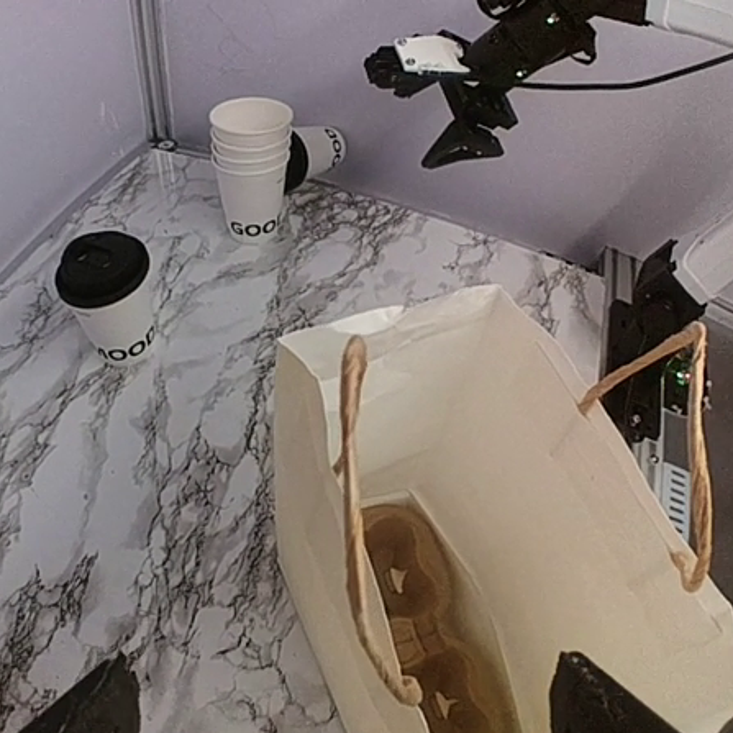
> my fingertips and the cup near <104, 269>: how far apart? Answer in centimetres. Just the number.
44.0
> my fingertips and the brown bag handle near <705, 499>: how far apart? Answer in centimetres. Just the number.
9.6
